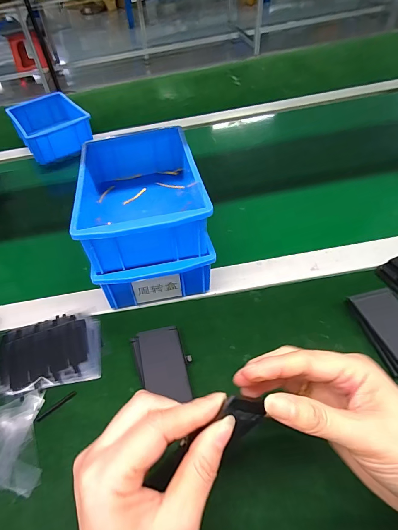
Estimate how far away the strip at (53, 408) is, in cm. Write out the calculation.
Edge pixels: (35, 421), (76, 392)
True span ≈ 5.0 cm
Span in pixels = √((76 − 35)² + (421 − 392)²) = 50 px
Focal length ≈ 320 px
Depth = focal length × true span / span in pixels = 320 × 5.0 / 50 = 32.0 cm
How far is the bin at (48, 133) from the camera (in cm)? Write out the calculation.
Edge pixels: (20, 138), (89, 114)
True span ≈ 15.8 cm
Span in pixels = √((89 − 20)² + (138 − 114)²) = 73 px
Depth = focal length × true span / span in pixels = 320 × 15.8 / 73 = 69.3 cm
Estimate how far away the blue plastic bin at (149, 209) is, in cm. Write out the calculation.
Edge pixels: (140, 132), (140, 267)
True span ≈ 16.2 cm
Span in pixels = 267 − 132 = 135 px
Depth = focal length × true span / span in pixels = 320 × 16.2 / 135 = 38.4 cm
